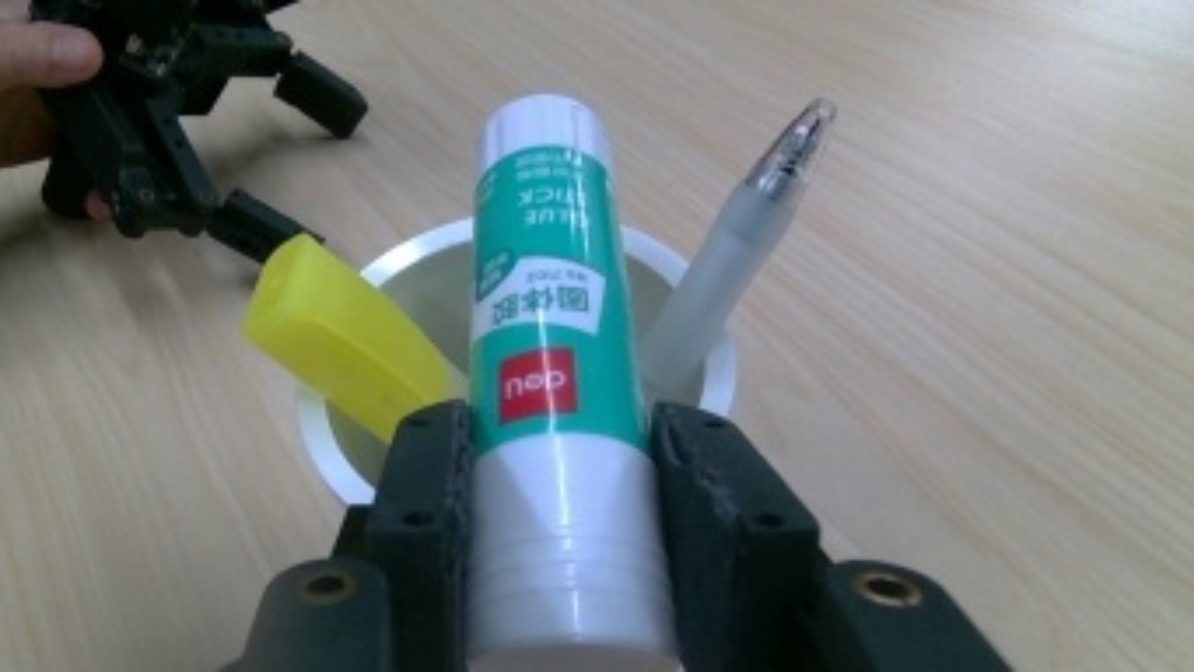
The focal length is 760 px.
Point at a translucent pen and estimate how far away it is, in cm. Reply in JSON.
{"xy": [733, 246], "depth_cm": 13.0}
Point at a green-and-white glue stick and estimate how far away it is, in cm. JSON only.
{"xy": [547, 316], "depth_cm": 10.7}
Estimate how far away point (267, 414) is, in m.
0.274
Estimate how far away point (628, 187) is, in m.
0.324
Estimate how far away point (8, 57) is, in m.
0.261
